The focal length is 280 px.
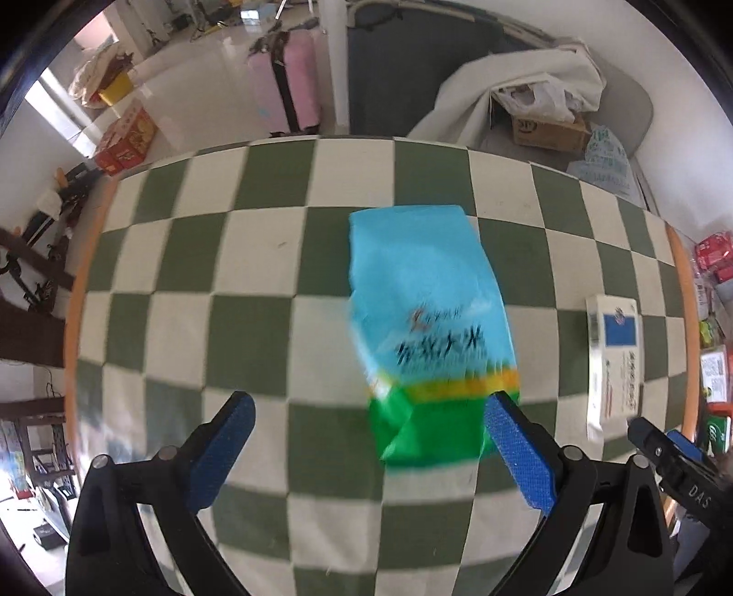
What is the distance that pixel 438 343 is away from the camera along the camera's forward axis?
16.9 cm

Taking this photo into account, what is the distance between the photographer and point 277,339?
20.3 cm

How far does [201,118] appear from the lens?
45.21 inches

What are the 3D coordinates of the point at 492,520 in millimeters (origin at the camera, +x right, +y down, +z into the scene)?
(108, 182, 176)

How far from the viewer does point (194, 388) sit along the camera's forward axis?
19.4 centimetres

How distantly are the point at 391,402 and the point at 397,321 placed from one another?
0.05 meters

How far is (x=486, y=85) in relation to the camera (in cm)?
48.8

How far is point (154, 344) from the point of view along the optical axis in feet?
0.66

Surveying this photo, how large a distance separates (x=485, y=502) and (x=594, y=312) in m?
0.20

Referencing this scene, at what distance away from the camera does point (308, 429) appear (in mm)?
191

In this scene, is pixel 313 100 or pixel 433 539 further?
pixel 313 100

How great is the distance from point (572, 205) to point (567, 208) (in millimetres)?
14

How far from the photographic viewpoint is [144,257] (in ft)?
0.71

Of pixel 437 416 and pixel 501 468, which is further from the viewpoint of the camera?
pixel 501 468

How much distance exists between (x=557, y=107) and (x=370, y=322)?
681 mm

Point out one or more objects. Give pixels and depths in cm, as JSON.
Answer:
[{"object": "blue-green packet", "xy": [431, 330], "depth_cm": 17.1}]

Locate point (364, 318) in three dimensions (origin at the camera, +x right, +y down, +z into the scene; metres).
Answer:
(-0.002, 0.005, 0.174)

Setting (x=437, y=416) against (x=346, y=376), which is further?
(x=346, y=376)
